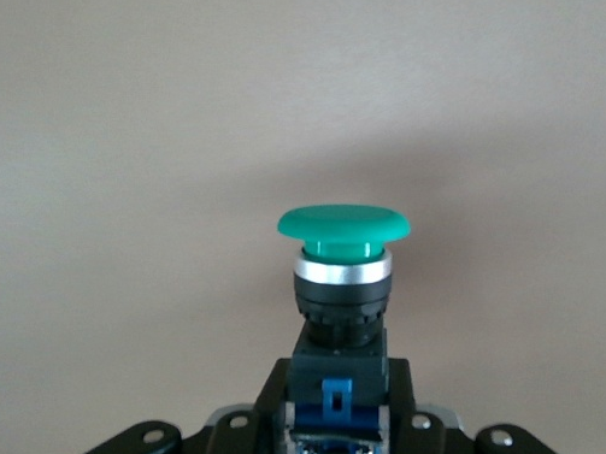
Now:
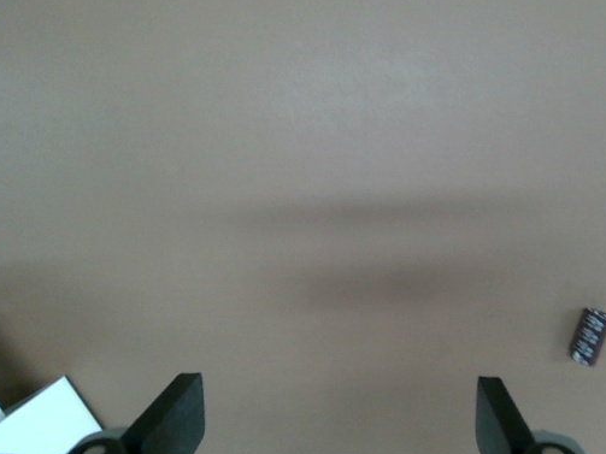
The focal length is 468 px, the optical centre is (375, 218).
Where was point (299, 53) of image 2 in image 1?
[336, 68]
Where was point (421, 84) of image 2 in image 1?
[529, 77]
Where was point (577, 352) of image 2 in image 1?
out of view
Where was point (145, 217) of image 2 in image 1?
[164, 344]
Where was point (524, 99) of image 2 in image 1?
out of view
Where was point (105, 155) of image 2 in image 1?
[90, 271]
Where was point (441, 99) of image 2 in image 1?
[563, 92]
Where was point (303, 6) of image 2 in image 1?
out of view
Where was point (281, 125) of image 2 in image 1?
[330, 180]
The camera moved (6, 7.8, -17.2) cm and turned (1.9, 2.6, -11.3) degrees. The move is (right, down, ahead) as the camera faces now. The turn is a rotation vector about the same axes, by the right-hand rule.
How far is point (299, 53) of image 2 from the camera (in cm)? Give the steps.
In image 1: (336, 68)
Lens distortion: small
With the camera's turn undone = (336, 68) rotated by (-1.9, -2.6, 11.3) degrees = (344, 78)
Shift in x = 344 - 299 = 45 px
Pixels from centre = 344 - 375 = -31 px
Depth = (focal length * move right - pixels from centre * move ahead) / shift = (468 * 6 - (-31) * (-17.2)) / 45 = (2808 - 533.2) / 45 = 2274.8 / 45 = 50.6 cm
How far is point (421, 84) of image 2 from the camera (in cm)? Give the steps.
In image 1: (529, 77)
Lens distortion: small
With the camera's turn undone = (529, 77) rotated by (-1.9, -2.6, 11.3) degrees = (527, 126)
Shift in x = 527 - 421 = 106 px
Pixels from centre = 527 - 375 = 152 px
Depth = (focal length * move right - pixels from centre * move ahead) / shift = (468 * 6 - 152 * (-17.2)) / 106 = (2808 - (-2614.4)) / 106 = 5422.4 / 106 = 51.2 cm
